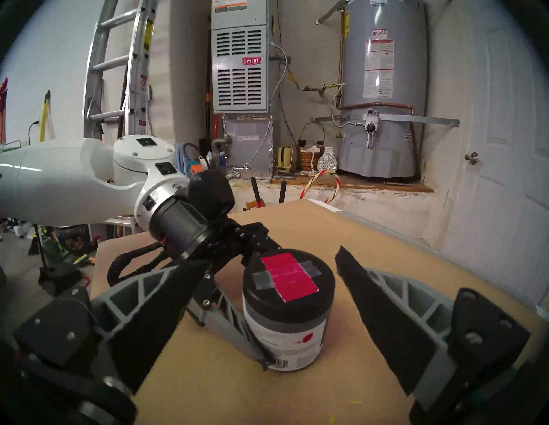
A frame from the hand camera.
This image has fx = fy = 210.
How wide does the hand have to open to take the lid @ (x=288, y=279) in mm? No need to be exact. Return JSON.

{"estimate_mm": 67}

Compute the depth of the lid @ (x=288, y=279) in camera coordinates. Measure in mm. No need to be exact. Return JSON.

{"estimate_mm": 152}

